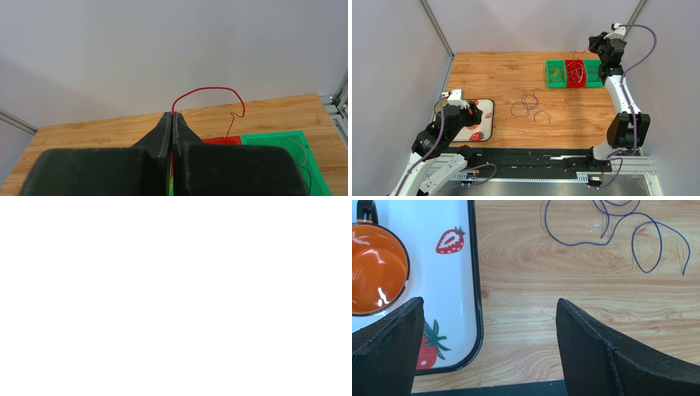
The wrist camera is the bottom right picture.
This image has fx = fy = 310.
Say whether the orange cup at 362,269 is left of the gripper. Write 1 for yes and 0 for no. 1
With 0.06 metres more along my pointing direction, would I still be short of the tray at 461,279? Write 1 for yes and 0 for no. 1
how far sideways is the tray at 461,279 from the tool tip 3.8 centimetres to the left, roughly.
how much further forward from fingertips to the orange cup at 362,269 14.8 centimetres forward.
